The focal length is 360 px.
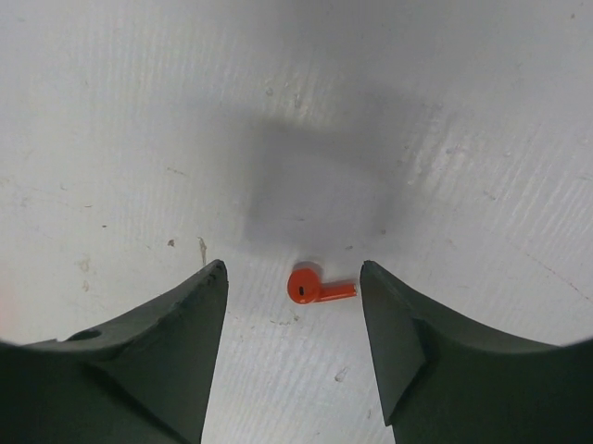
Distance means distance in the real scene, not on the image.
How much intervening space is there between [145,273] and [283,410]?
0.11 m

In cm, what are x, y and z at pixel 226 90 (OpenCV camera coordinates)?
(-2.9, -5.5, 14.7)

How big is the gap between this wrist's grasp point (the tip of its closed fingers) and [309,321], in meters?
0.05

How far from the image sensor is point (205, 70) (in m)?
0.14

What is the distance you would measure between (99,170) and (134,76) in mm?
48

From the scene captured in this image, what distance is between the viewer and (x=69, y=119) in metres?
0.16

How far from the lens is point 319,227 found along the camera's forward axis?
6.43 inches

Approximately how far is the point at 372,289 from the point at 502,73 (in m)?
0.09

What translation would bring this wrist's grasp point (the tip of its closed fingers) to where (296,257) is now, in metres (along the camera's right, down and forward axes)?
(0.001, -0.002, 0.021)

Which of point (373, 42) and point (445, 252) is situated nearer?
point (373, 42)

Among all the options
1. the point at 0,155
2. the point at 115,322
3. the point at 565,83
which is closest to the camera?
the point at 115,322

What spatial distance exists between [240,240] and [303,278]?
0.04m

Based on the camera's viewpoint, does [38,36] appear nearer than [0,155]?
Yes

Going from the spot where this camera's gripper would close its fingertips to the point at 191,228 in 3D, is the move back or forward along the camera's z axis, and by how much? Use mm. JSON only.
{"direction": "forward", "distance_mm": 23}

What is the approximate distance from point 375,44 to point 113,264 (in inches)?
6.36

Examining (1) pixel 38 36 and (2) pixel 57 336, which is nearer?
(1) pixel 38 36

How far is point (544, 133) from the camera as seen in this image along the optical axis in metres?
0.14

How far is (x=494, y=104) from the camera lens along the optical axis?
0.444 feet

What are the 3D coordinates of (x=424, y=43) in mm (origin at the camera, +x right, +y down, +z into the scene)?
(47, -67, 131)

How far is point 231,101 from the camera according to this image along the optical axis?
148mm

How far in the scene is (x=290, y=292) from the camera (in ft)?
0.57

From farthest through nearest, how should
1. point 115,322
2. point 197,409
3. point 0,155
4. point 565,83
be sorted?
1. point 0,155
2. point 565,83
3. point 197,409
4. point 115,322

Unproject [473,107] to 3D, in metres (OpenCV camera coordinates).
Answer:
(0.067, -0.045, 0.137)

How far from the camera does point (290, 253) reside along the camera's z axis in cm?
17.0

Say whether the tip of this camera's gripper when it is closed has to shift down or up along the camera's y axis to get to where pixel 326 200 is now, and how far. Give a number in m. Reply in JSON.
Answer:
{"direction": "up", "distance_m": 0.028}

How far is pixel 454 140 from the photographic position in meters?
0.14

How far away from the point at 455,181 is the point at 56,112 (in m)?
0.18
